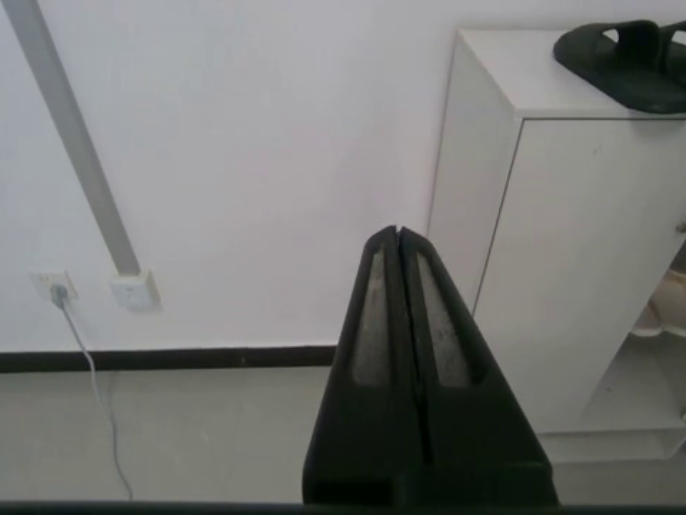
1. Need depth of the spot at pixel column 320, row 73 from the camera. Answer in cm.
About 72.2cm from the camera.
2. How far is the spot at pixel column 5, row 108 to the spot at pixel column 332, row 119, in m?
Close to 0.513m.
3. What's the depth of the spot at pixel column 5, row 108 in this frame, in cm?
Estimated at 75.3cm.
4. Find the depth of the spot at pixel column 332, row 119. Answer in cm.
Approximately 76.9cm.
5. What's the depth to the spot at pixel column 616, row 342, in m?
The depth is 0.707m.
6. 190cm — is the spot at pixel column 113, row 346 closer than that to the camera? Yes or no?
yes
